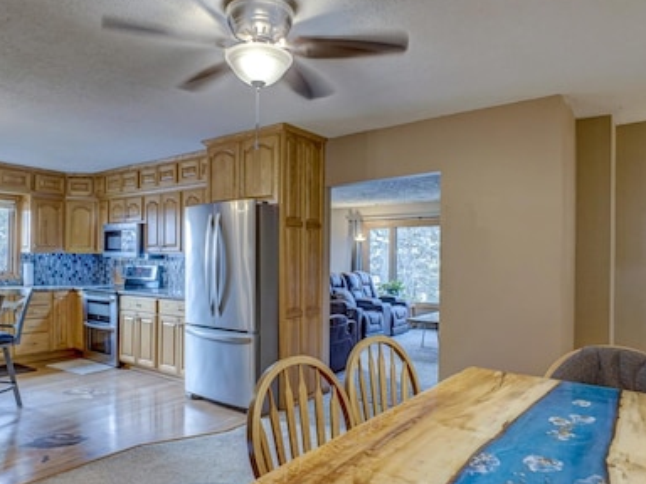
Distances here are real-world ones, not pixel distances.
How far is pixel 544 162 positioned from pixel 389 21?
162cm

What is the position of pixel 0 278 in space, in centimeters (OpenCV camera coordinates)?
(-393, 45, 565)

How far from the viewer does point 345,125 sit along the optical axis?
397cm

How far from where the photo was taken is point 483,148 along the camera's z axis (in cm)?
351

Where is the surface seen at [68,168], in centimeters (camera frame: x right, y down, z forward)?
(-320, -91, 590)

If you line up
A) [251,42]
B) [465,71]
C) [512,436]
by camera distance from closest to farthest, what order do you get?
[512,436] → [251,42] → [465,71]

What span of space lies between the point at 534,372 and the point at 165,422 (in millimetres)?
2700

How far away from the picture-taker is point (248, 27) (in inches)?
81.2

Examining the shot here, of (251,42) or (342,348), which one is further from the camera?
(342,348)

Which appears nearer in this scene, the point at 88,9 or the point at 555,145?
the point at 88,9

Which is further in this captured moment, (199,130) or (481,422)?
(199,130)

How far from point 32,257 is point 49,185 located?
94 centimetres

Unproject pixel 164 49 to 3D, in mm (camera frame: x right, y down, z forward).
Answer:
(-833, -997, 2508)

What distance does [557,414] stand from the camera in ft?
5.04

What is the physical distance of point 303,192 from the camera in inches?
165

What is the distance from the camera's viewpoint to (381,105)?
3.45 metres

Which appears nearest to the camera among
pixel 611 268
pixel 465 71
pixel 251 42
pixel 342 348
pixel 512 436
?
pixel 512 436

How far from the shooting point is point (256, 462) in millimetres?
1177

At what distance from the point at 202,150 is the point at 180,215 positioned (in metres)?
0.83

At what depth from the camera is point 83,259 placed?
644 cm

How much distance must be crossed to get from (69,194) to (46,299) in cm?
143

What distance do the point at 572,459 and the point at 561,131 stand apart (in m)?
2.58

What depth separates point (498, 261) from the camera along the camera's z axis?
342 cm
